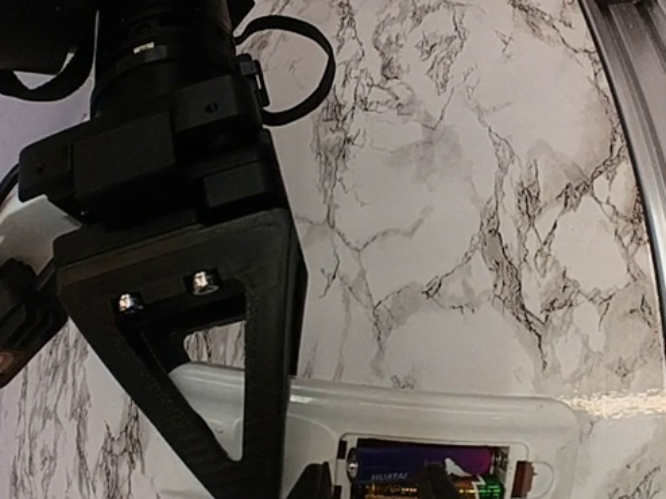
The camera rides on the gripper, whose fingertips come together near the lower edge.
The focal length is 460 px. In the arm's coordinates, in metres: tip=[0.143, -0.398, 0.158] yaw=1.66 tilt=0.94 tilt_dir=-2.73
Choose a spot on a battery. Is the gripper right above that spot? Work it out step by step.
Battery: pixel (378, 460)
Going straight down, the gripper lands at: (413, 476)
Gap right in the image ≈ -0.009 m
Gap up in the image ≈ 0.005 m
Image right, in the arm's axes = (cos(yaw), sin(yaw)) = (cos(1.66), sin(1.66)) = (-0.089, 0.996)
Image up, in the arm's axes = (-sin(yaw), cos(yaw)) = (-0.996, -0.089)
Move = gap right * image right + gap up * image up = -0.009 * (-0.089, 0.996) + 0.005 * (-0.996, -0.089) = (-0.004, -0.009) m
Goal = tip + move = (0.143, -0.398) + (-0.004, -0.009) = (0.139, -0.407) m
Distance to move = sqrt((-0.004)^2 + (-0.009)^2) = 0.010 m
Lined up (within 0.02 m)? 0.010 < 0.02, so yes
